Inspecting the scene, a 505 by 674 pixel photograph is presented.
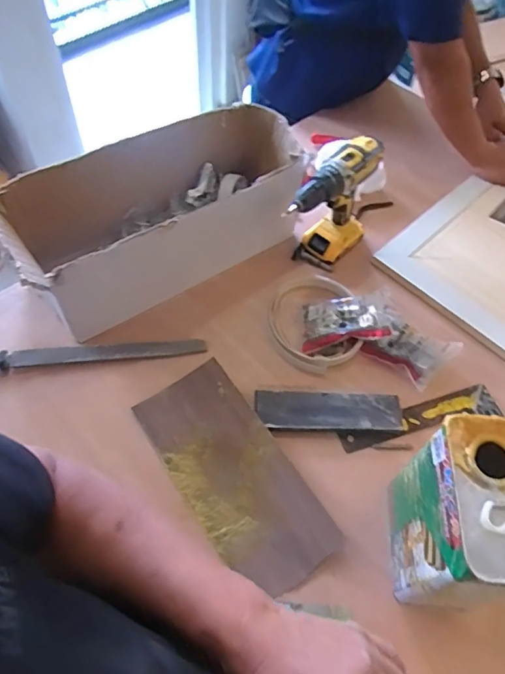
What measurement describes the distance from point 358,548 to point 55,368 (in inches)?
20.29

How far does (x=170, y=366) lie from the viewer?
78.5 cm

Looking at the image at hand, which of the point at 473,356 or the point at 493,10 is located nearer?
the point at 473,356

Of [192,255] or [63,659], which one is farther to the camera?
[192,255]

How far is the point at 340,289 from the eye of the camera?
2.905 feet

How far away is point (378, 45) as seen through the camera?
1.03 meters

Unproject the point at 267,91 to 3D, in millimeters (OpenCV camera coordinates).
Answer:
(34, -570, 1167)

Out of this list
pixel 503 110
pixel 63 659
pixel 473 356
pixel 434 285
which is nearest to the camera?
pixel 63 659

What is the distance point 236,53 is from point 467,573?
207.5 centimetres

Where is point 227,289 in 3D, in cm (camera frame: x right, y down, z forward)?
(-4.6, -8.7, 91.7)

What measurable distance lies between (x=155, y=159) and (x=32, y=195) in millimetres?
209

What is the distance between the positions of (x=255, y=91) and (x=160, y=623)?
1.14 m

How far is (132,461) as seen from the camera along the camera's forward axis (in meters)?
0.70

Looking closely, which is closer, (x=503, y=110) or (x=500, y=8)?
(x=503, y=110)

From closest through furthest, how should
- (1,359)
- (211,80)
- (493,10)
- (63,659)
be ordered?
(63,659) → (1,359) → (493,10) → (211,80)

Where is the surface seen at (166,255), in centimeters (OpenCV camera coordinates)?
(-13.2, -12.6, 77.0)

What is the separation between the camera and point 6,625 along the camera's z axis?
219mm

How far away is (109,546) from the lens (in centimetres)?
38.7

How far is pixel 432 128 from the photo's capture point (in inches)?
43.92

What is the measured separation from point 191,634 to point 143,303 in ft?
1.85

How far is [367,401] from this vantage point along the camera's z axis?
75.7 cm

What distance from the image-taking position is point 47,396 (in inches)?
29.81

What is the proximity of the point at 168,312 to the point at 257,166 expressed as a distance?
0.31 metres
